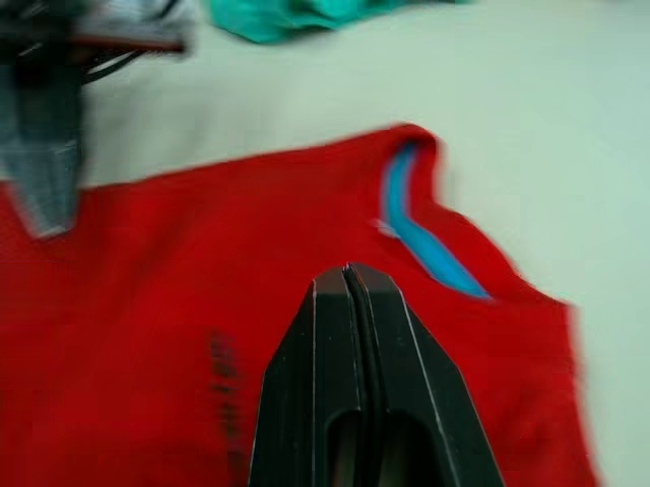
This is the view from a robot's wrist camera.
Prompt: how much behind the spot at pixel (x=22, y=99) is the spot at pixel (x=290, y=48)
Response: Approx. 0.202 meters.

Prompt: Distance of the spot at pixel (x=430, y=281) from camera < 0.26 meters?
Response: Yep.

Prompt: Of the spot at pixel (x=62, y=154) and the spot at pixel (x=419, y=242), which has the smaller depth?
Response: The spot at pixel (x=62, y=154).

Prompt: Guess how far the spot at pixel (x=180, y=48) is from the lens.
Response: Approx. 0.166 meters.

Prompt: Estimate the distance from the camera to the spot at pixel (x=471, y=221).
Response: Approx. 0.203 meters.

